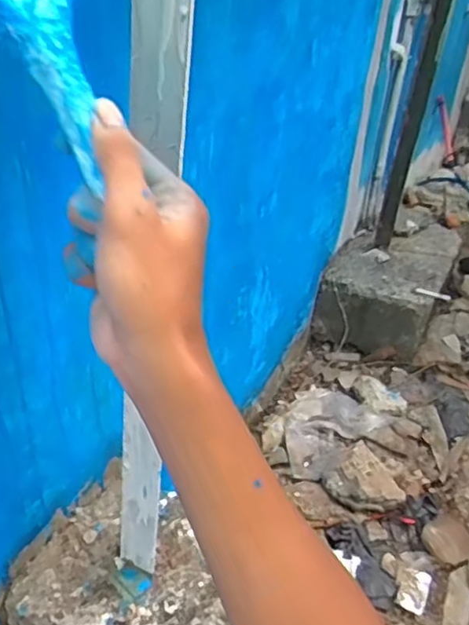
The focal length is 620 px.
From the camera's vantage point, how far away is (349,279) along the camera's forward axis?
1426 mm

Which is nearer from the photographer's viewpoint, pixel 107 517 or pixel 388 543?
pixel 107 517

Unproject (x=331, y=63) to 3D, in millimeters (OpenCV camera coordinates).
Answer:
(162, -410, 1063)

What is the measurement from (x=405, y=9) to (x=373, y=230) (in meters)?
0.493

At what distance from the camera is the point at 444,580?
100.7 cm

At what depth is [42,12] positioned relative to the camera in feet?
0.970

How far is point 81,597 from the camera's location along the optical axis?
61.7cm

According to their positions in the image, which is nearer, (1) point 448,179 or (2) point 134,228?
(2) point 134,228

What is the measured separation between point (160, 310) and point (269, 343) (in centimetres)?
94.4

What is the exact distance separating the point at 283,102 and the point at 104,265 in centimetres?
70.5

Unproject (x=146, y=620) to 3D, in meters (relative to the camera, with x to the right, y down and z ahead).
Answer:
(-0.088, 0.307, 0.598)

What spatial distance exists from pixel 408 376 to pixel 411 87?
2.100ft

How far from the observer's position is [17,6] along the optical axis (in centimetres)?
28.5

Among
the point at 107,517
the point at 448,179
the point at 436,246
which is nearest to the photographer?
the point at 107,517

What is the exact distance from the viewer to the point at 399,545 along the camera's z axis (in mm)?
1049

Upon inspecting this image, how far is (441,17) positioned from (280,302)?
0.670 metres

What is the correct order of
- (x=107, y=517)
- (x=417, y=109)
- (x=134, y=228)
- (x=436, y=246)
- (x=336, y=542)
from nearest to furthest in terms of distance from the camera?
(x=134, y=228)
(x=107, y=517)
(x=336, y=542)
(x=417, y=109)
(x=436, y=246)

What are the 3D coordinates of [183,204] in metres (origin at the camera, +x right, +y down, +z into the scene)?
(-0.025, -0.053, 0.313)

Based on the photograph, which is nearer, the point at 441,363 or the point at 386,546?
the point at 386,546

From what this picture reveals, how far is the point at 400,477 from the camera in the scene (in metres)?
1.118

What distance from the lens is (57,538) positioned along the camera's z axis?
67.6 centimetres

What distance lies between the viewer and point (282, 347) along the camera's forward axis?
132.1 centimetres

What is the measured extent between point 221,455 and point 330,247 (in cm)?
119.6
